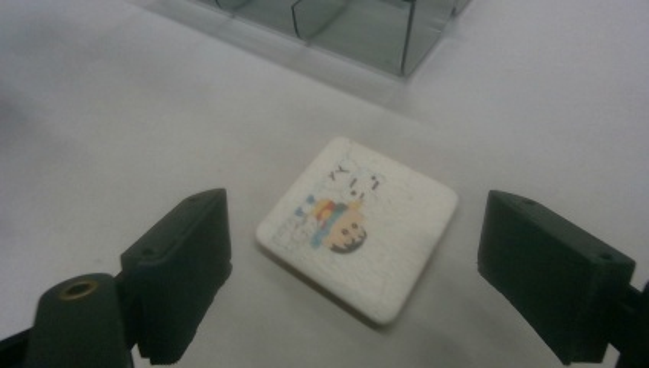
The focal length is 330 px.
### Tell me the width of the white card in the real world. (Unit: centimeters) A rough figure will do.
6 cm

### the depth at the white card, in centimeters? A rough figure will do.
13 cm

